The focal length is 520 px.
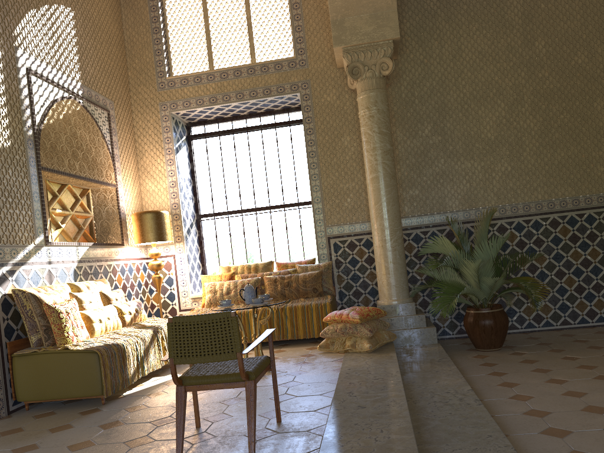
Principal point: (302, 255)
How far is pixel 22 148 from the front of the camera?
7512mm

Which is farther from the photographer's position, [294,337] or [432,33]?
[432,33]

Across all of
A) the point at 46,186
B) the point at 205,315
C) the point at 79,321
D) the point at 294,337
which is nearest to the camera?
the point at 205,315

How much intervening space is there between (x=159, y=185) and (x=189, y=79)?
91.8 inches

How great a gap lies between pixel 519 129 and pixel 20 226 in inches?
352

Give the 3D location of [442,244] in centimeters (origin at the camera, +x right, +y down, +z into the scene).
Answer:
(251, -20, 934)

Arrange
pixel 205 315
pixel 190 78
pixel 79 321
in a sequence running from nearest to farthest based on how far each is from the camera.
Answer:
pixel 205 315 < pixel 79 321 < pixel 190 78

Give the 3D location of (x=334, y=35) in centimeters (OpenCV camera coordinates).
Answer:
(59, -405, 958)

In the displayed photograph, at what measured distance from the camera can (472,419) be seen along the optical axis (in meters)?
5.17

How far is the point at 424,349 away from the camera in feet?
29.0

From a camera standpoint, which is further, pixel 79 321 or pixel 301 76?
pixel 301 76

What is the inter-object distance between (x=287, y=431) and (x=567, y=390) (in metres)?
3.71

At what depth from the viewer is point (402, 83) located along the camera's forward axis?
10.5 meters

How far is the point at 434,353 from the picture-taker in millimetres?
8466

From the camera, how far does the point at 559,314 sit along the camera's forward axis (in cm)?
1018

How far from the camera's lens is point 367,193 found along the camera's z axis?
10633mm

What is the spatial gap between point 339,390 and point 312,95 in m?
6.77

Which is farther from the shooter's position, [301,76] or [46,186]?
[301,76]

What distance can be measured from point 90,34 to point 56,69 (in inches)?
66.2

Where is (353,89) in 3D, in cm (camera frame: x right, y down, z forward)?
(105, -338, 1064)

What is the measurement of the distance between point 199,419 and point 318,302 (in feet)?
14.9

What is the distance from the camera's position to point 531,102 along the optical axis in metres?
10.2

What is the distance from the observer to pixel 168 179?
1120 cm
